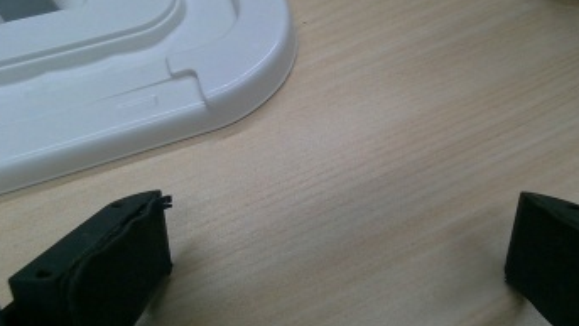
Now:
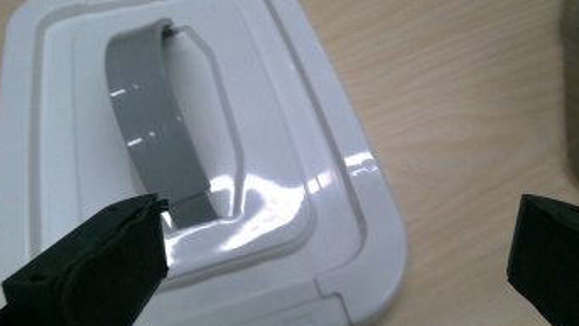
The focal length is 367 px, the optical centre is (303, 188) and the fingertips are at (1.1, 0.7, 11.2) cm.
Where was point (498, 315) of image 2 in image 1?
[411, 106]
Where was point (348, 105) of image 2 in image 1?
out of view
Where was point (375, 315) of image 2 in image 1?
[239, 92]
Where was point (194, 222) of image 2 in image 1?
[28, 14]
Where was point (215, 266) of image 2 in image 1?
[45, 54]
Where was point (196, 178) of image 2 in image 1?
out of view
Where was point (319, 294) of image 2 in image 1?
[170, 75]
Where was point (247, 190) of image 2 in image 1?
out of view
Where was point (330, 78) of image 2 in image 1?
out of view
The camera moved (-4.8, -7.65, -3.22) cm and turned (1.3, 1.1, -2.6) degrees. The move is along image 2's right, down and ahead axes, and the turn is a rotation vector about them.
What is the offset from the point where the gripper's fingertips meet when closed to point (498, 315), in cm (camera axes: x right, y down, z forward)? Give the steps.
Same point in image 1: (411, 106)
Lens distortion: small
With the camera's turn undone = (411, 106) rotated by (-1.3, -1.1, 2.6) degrees = (406, 120)
Shift in y = 120 - 315 = -195 px
Pixels from centre = 120 - 188 = -68 px
Depth = (focal length * move down - pixels from centre * move ahead) / shift = (367 * (-7.65) - (-68) * (-3.22)) / (-195) = (-2807.55 - 218.96) / (-195) = -3026.51 / (-195) = 15.5 cm
Right of the camera = (x - centre x) * depth / focal length = (498 - 303) * 15.5 / 367 = 8.2 cm
Down from the camera = (y - centre y) * depth / focal length = (315 - 188) * 15.5 / 367 = 5.4 cm
Offset = (right, down, depth) - fingertips = (8.2, 5.4, 15.5) - (1.1, 0.7, 11.2) = (7.1, 4.7, 4.3) cm
If I closed now, would that point be between the fingertips? no
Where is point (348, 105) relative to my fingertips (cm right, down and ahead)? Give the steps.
Same point in image 1: out of view, so can't triangulate
Estimated depth ~ 18.8 cm
Right of the camera = (x - centre x) * depth / focal length = (348 - 303) * 18.8 / 367 = 2.3 cm
Down from the camera = (y - centre y) * depth / focal length = (105 - 188) * 18.8 / 367 = -4.3 cm
Offset = (right, down, depth) - fingertips = (2.3, -4.3, 18.8) - (1.1, 0.7, 11.2) = (1.2, -5.0, 7.6) cm
If I closed now, would that point be between the fingertips? no
